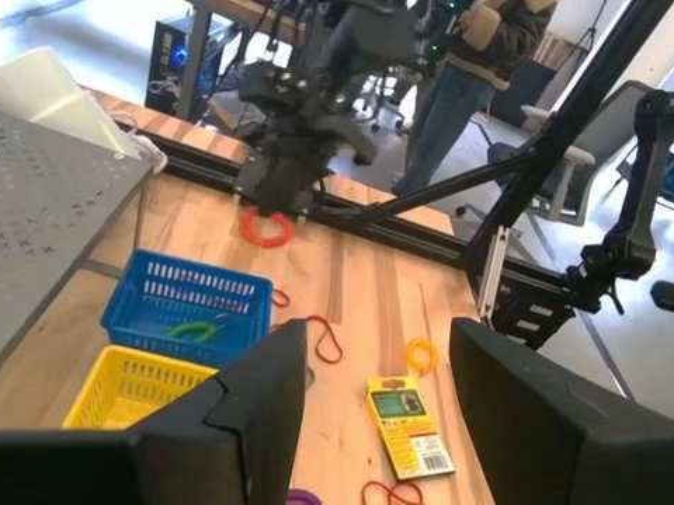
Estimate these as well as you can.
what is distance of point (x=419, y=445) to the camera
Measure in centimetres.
roughly 47.9 centimetres
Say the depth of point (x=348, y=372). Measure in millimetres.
roughly 537 millimetres
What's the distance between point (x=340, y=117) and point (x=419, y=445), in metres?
roughly 0.349 metres
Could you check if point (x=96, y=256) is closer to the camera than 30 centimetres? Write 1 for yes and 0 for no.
0
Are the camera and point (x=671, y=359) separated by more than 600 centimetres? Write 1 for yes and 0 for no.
0
